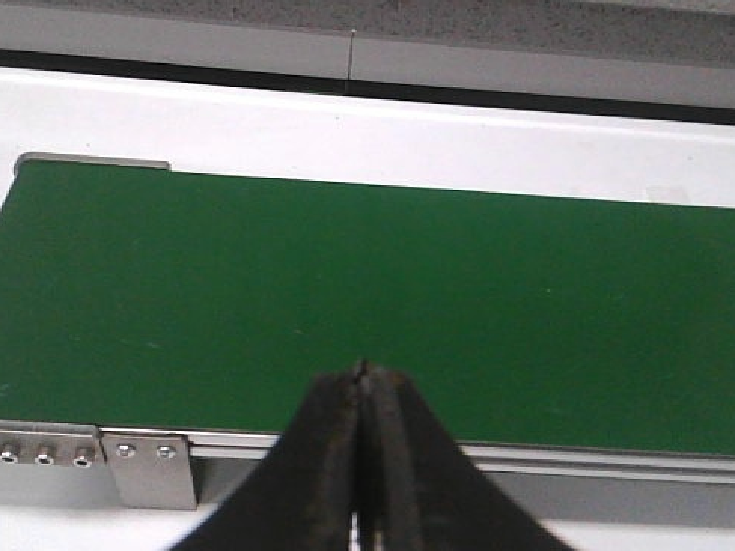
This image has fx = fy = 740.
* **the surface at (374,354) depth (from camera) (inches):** 12.8
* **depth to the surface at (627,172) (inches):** 20.6
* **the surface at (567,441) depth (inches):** 12.1
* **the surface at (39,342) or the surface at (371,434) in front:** surface at (371,434)
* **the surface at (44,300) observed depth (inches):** 12.9
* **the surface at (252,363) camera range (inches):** 12.5
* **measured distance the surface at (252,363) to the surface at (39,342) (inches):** 3.5
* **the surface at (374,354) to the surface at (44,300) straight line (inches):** 5.8
